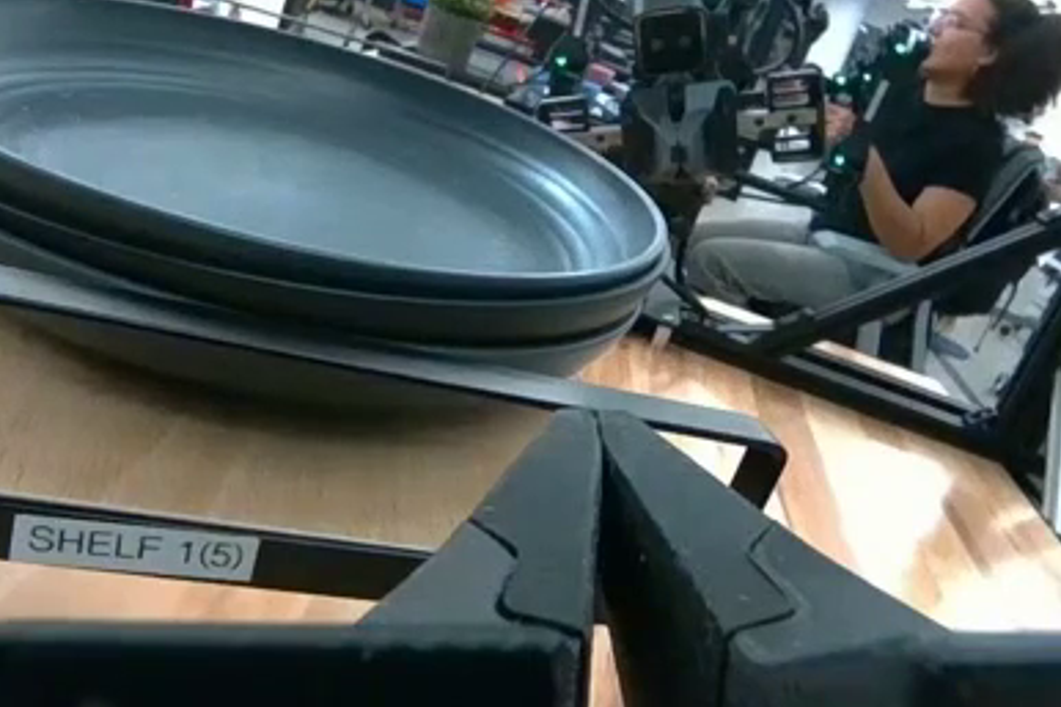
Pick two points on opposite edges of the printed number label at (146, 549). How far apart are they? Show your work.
Physical size ≈ 3.7 cm
Edge pixels: (13, 537), (254, 560)
Size in pixels = √((254 − 13)² + (560 − 537)²) = 242 px
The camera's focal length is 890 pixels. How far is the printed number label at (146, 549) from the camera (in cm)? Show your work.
Depth = focal length × physical size ÷ size in pixels = 890 × 3.7 ÷ 242 = 13.6 cm
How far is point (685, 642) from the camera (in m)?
0.068
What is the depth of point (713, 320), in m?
0.803
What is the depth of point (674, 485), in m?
0.082
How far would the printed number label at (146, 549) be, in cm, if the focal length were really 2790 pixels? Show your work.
Depth = focal length × physical size ÷ size in pixels = 2790 × 3.7 ÷ 242 = 42.7 cm
